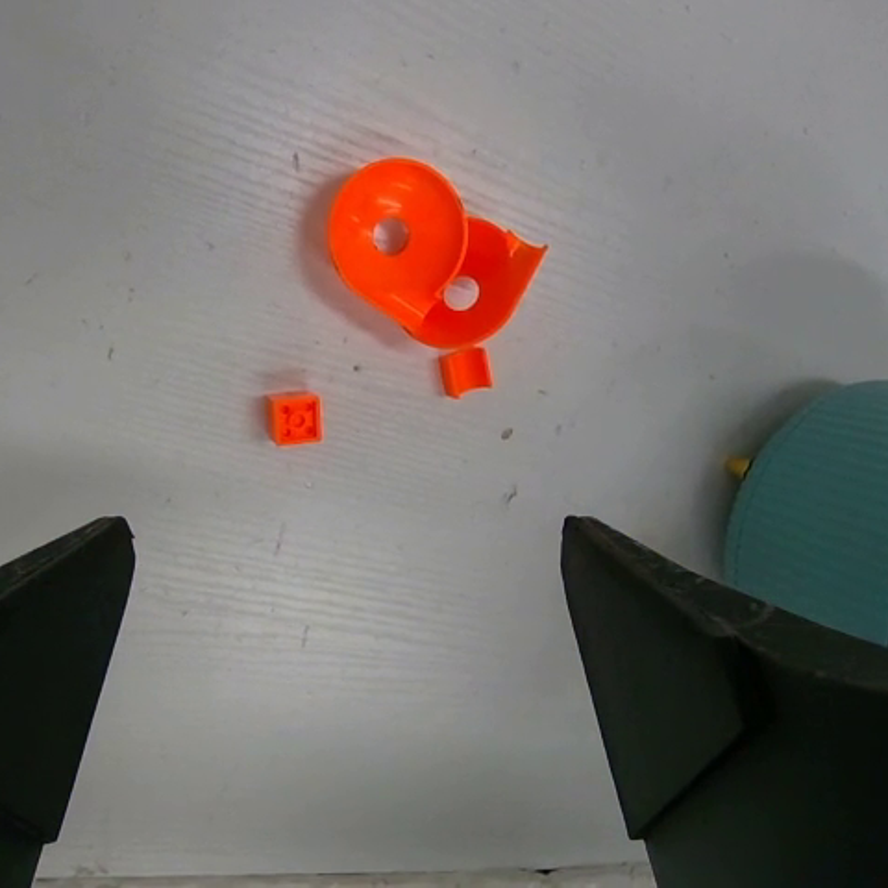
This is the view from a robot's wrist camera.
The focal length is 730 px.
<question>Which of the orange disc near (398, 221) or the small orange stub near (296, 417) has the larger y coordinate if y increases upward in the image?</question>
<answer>The orange disc</answer>
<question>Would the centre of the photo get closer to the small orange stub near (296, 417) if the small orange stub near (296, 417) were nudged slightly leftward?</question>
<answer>No</answer>
